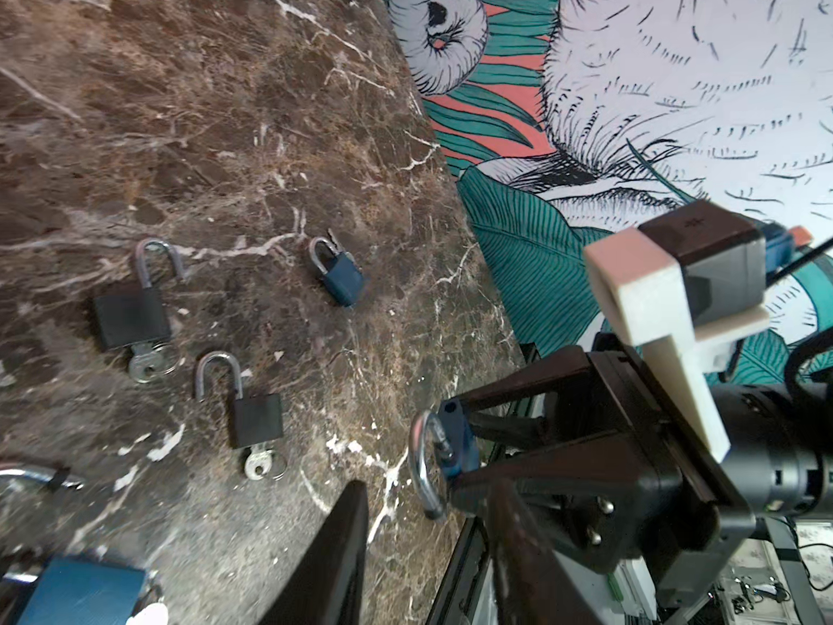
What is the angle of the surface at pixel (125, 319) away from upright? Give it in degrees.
87°
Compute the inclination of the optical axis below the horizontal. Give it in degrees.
33°
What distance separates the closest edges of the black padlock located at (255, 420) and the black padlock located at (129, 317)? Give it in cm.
2.3 cm
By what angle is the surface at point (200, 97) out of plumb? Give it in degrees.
90°
